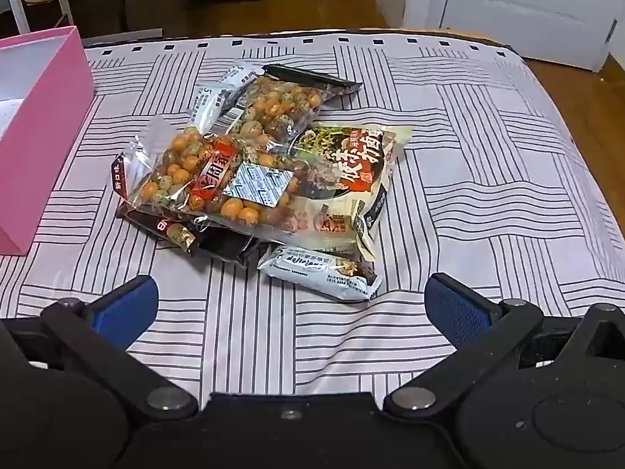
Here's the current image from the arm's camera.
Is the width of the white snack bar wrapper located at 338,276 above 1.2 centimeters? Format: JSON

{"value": true}

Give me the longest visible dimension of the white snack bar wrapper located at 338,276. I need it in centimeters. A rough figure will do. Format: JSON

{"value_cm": 9}

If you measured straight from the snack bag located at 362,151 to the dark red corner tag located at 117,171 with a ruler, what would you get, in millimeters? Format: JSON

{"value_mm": 225}

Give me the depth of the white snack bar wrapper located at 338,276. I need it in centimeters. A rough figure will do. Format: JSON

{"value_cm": 32}

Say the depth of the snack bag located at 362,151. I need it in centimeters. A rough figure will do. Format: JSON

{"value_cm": 38}

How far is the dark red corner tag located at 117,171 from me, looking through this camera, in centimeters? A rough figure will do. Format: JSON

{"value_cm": 36}

